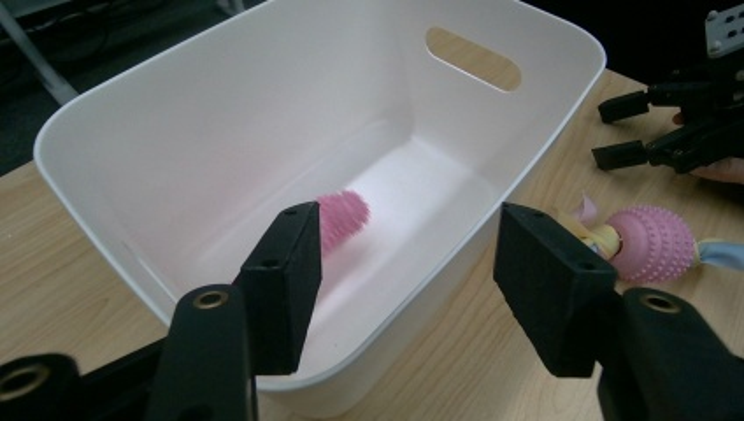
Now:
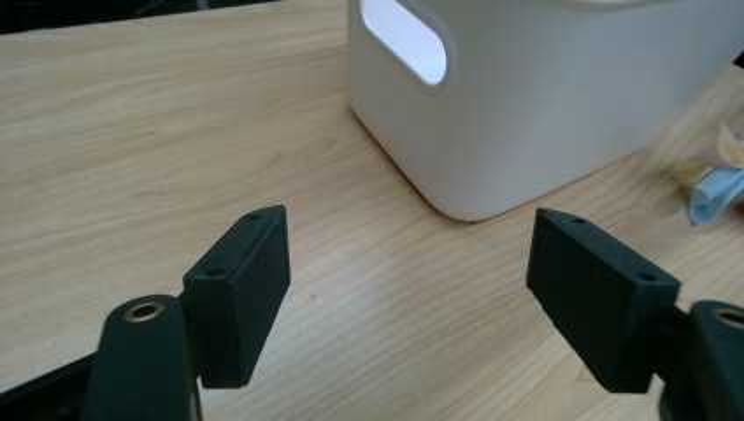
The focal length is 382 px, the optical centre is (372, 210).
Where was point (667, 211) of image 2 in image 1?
hidden
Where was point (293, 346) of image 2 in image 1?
out of view
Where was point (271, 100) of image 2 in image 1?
[96, 306]
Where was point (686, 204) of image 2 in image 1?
hidden
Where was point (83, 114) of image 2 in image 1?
out of view
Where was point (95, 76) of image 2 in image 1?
out of view
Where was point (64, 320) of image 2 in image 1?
out of view
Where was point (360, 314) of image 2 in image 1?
out of view
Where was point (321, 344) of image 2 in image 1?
out of view
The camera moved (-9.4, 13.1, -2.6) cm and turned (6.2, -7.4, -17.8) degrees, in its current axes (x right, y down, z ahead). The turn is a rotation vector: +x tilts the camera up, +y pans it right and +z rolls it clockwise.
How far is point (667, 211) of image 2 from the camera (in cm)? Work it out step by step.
In image 1: hidden, so can't triangulate
Depth by eye ~ 28.6 cm
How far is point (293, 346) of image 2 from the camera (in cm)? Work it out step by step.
In image 1: out of view, so can't triangulate
Depth by eye ~ 19.5 cm
